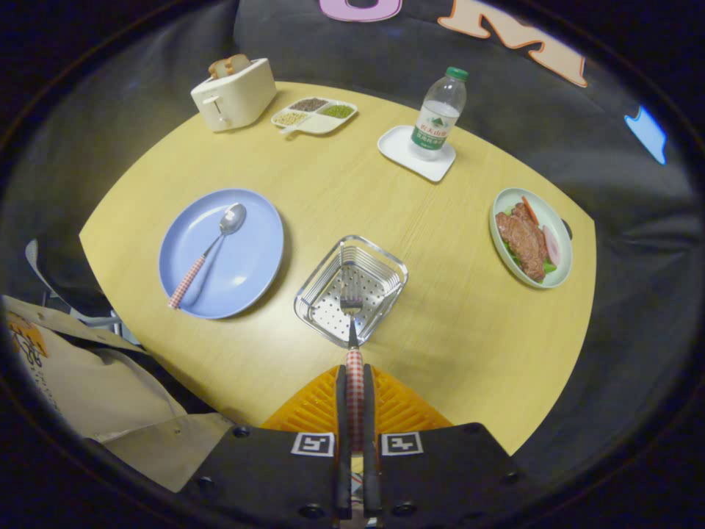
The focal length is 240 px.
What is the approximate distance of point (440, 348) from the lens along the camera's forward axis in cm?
29.2

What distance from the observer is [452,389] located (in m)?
0.272

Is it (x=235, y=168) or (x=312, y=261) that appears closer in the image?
(x=312, y=261)

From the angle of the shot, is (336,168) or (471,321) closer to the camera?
(471,321)

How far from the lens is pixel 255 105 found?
39.1 centimetres

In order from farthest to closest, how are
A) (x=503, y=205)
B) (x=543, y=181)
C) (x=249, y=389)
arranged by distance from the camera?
(x=543, y=181)
(x=503, y=205)
(x=249, y=389)

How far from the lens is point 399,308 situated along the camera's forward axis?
311mm

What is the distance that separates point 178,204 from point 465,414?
64.2cm

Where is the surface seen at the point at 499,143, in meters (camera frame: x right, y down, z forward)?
(0.366, -0.356, 0.448)

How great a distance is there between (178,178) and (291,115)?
0.288m

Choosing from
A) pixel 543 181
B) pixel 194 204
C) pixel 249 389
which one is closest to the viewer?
pixel 249 389

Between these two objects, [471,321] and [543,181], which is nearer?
[471,321]

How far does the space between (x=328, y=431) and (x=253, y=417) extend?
295mm

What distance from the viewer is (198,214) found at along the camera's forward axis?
0.327 meters

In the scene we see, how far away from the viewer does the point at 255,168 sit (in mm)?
383

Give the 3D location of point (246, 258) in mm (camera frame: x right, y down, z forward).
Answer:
(-152, -10, 321)

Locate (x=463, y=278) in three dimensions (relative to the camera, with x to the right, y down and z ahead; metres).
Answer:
(0.162, 0.022, 0.325)

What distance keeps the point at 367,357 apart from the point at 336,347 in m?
0.043

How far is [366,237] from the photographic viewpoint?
1.124 feet

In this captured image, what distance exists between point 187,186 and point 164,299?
0.255 m

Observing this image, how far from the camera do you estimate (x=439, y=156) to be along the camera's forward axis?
0.388 meters

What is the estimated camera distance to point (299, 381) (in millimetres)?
279

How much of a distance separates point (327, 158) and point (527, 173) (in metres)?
0.450
